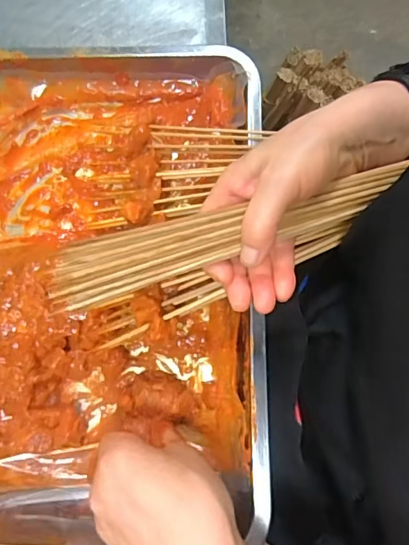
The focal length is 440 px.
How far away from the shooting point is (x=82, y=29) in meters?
0.434

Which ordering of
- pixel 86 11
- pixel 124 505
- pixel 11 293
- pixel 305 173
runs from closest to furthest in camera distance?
pixel 305 173 < pixel 124 505 < pixel 11 293 < pixel 86 11

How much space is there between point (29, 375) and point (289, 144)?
0.259 meters

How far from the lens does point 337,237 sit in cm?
30.4

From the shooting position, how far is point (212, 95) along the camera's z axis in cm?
38.4

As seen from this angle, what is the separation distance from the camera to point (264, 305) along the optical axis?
28.4 centimetres

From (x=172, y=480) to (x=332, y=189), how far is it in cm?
19.8

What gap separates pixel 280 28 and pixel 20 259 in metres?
1.106

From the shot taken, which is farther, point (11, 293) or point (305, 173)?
point (11, 293)

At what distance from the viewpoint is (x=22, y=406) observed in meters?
0.353

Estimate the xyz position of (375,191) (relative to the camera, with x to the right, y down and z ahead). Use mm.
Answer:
(109, -54, 280)

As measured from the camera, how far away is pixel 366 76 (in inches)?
44.76

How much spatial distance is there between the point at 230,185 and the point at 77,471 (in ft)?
0.794

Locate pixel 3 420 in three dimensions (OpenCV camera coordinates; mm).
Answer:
(-149, 104, 352)

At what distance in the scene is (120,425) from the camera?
0.359 m

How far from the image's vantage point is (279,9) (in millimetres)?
1148

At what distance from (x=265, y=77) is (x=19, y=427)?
1.047m

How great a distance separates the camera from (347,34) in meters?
1.134

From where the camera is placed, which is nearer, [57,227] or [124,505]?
[124,505]

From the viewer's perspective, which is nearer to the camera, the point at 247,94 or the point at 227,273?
the point at 227,273

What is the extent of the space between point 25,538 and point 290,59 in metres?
0.698

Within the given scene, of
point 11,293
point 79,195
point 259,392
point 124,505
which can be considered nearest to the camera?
point 124,505

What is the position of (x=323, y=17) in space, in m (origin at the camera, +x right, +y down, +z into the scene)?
(0.338, -0.725, 1.139)
